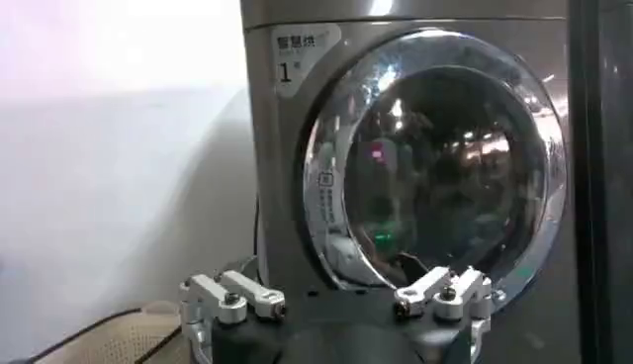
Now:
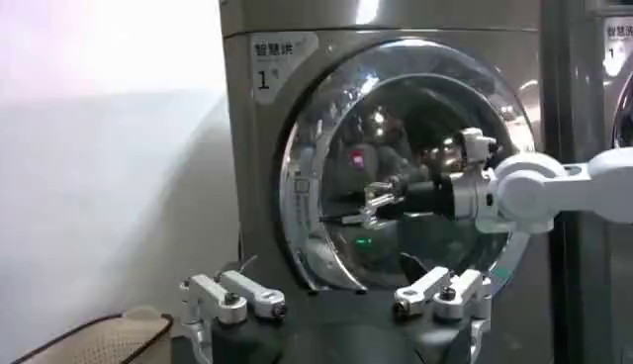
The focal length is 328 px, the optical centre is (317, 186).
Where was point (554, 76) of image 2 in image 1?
[582, 67]
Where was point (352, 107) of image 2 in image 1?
[375, 100]
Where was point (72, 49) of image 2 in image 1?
[90, 49]
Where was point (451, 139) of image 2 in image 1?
[471, 133]
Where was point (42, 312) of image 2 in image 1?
[61, 308]
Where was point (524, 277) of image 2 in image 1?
[550, 274]
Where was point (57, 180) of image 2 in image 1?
[76, 178]
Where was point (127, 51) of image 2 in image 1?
[142, 50]
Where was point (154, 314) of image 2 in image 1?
[173, 309]
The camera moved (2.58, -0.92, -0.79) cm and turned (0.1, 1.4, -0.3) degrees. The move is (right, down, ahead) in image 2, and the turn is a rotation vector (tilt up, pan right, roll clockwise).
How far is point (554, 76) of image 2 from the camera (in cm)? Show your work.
Same point in image 1: (582, 67)
Lens distortion: small
Without the rotation = (582, 67) rotated by (-0.1, -1.4, 0.3) degrees = (569, 71)
Disparity in x = 569 − 554 = 15 px
Pixels from centre = 569 − 317 = 252 px
Depth = (focal length × move right − pixels from centre × move ahead) / disparity = (328 × 2.58 − 252 × (-0.79)) / 15 = (846.24 − (-199.08)) / 15 = 1045.32 / 15 = 69.7 cm
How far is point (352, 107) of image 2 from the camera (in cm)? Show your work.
Same point in image 1: (375, 100)
Lens distortion: small
Without the rotation = (375, 100) rotated by (-0.1, -1.4, 0.3) degrees = (367, 101)
Disparity in x = 367 − 352 = 15 px
Pixels from centre = 367 − 317 = 50 px
Depth = (focal length × move right − pixels from centre × move ahead) / disparity = (328 × 2.58 − 50 × (-0.79)) / 15 = (846.24 − (-39.5)) / 15 = 885.74 / 15 = 59.0 cm
